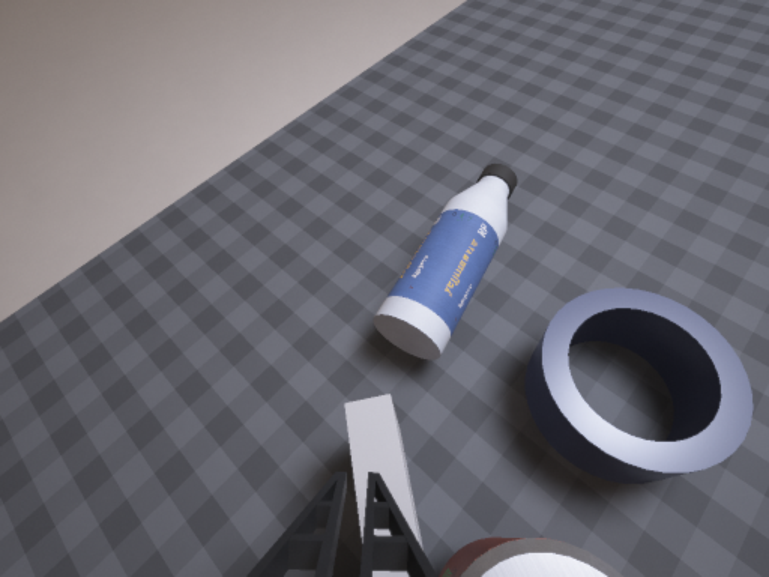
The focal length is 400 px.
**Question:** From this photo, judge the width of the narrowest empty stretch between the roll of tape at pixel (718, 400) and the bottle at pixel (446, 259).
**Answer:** 0.051 metres.

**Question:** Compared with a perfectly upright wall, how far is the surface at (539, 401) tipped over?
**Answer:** 0°.

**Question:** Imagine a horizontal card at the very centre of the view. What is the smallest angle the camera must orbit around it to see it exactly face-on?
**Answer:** 32°.

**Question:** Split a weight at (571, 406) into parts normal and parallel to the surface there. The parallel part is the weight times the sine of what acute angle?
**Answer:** 1°.

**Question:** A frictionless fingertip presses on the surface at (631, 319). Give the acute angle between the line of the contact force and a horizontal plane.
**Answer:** 0°.

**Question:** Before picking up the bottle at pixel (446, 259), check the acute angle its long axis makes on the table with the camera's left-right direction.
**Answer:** 60°.

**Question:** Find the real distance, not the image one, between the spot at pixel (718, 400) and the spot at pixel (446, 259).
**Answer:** 0.164 metres.

